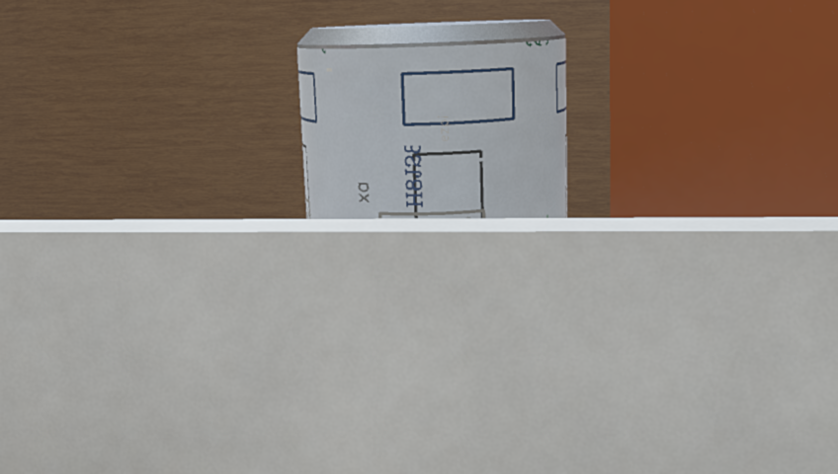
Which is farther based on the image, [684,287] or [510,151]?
[510,151]

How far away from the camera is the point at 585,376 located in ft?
0.660

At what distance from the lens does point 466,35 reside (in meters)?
0.278

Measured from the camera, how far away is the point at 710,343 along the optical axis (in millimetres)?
196

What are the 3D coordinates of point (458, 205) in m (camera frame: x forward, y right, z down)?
(0.284, 0.010, -0.008)

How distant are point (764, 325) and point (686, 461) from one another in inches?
1.13

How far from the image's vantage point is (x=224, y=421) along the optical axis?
0.215m

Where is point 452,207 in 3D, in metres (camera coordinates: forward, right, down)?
(0.284, 0.008, -0.007)

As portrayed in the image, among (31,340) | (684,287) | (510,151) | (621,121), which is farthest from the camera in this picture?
(621,121)

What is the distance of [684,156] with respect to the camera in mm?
1394

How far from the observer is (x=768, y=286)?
19.3cm

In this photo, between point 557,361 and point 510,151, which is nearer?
point 557,361

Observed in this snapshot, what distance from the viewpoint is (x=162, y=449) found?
21.9 centimetres

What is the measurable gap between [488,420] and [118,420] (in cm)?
7.3

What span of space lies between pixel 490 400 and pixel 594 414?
0.062 ft

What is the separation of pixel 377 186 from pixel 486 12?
2.858 m

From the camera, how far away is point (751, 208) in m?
1.229

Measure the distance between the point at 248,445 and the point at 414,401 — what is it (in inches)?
1.35

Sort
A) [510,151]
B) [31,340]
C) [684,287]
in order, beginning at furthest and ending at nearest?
[510,151] → [31,340] → [684,287]

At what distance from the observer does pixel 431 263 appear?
0.202 m

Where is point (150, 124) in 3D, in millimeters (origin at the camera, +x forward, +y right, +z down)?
(3401, -813, -340)

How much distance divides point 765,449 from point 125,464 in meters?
0.121

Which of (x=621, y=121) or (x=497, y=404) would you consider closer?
(x=497, y=404)
